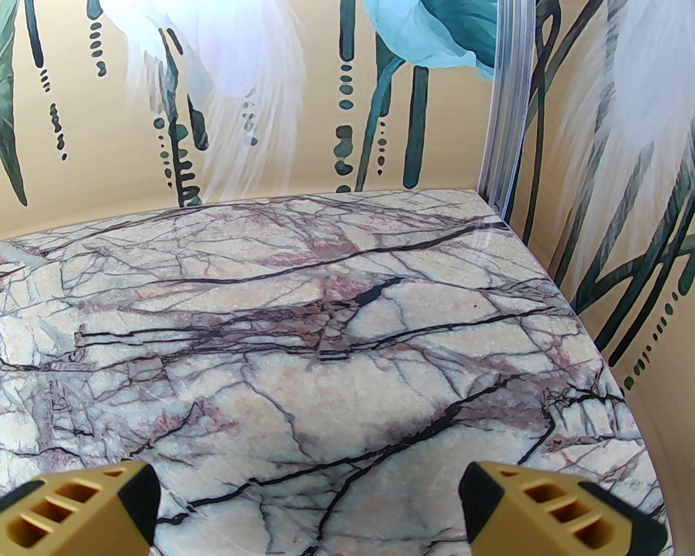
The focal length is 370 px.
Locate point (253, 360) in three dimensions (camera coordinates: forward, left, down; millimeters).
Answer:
(237, 40, 53)

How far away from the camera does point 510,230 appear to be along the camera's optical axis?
0.35 meters

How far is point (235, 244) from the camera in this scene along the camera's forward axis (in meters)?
0.34

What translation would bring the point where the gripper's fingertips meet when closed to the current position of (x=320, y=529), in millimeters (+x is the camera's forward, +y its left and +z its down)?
(61, -1, 76)

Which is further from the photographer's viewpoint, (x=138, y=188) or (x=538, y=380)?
(x=138, y=188)

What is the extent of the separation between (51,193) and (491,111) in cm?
60.1

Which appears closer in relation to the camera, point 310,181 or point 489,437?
point 489,437

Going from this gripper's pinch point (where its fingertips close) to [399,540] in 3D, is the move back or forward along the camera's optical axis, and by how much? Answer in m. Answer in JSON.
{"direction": "forward", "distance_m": 0.053}

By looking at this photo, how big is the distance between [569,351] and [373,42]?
14.24 inches

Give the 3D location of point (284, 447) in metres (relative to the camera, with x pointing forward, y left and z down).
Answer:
(0.189, 0.016, 0.093)

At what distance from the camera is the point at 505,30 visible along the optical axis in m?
0.31

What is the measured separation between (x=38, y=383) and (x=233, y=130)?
1.088 ft

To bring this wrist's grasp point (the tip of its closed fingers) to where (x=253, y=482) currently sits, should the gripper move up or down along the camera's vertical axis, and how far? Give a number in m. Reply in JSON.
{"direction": "down", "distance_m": 0.059}

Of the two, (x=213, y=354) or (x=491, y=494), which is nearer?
(x=491, y=494)

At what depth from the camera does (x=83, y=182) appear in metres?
0.40

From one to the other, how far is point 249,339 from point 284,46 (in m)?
0.30

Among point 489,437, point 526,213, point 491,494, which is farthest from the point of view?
point 526,213

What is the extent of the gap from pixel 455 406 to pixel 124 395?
0.705 feet

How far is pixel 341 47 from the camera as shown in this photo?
0.34 metres

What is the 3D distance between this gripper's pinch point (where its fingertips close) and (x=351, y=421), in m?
0.12

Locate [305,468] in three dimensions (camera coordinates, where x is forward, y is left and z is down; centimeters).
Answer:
(17.9, 0.4, 10.2)

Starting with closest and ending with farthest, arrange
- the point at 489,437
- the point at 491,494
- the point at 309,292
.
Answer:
the point at 491,494 < the point at 489,437 < the point at 309,292

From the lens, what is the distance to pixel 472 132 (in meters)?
0.41

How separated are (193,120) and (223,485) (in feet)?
1.21

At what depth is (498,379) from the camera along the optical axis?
214 millimetres

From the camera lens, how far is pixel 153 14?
0.28 m

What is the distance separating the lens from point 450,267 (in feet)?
1.00
